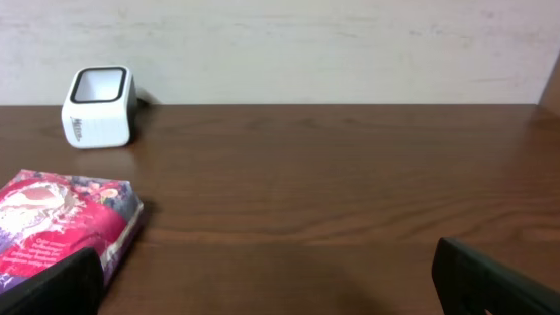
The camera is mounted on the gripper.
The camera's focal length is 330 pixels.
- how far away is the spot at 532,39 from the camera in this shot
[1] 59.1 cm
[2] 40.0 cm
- [1]
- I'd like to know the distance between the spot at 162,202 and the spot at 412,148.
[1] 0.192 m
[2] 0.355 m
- [2]
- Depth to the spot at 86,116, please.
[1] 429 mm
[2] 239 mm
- [1]
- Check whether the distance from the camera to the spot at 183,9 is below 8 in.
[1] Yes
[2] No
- [2]
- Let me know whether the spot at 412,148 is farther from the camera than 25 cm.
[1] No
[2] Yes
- [2]
